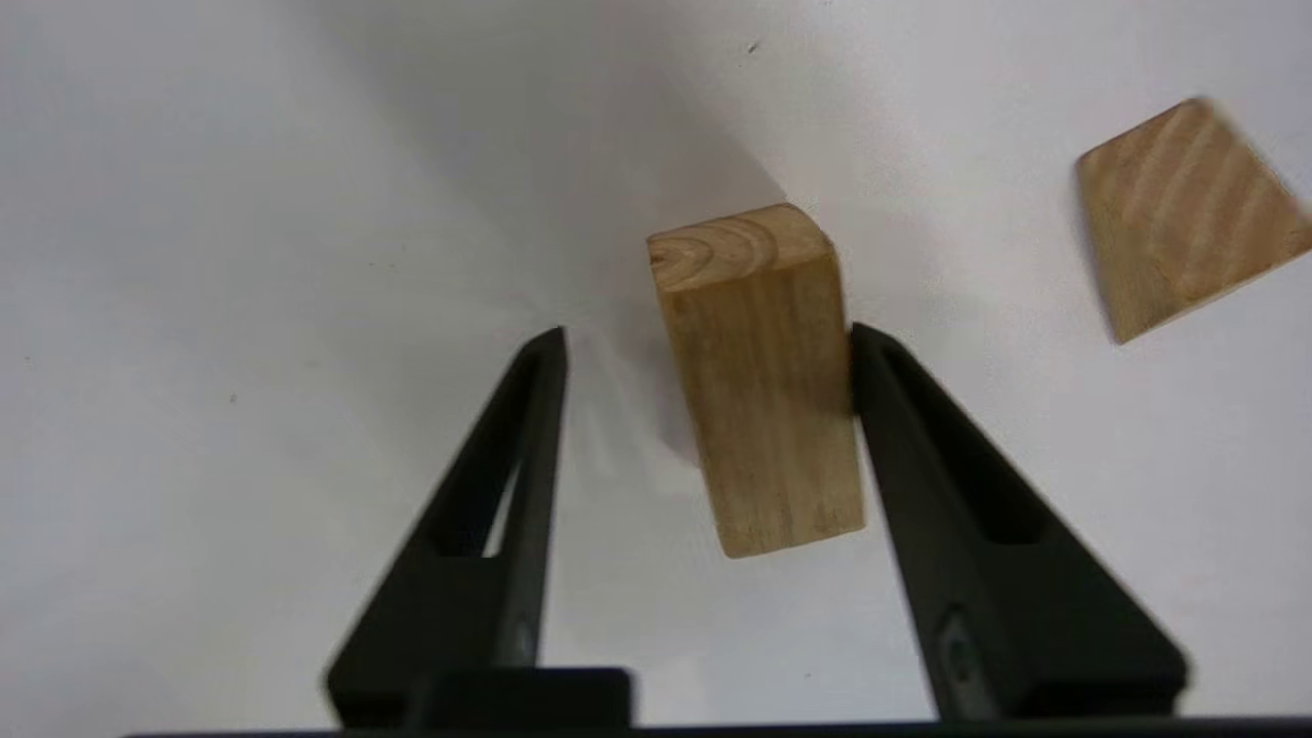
Find the true width of the arched block at pixel (763, 390). Give it in cm. Digits only.
Answer: 3.0
how long is the thing, the arched block at pixel (763, 390)
Give it in cm. Digits only.
Answer: 6.8
Let me check the distance from the arched block at pixel (763, 390) to the striped triangular block at pixel (1180, 216). Give it in cm. Digits only.
Answer: 8.5
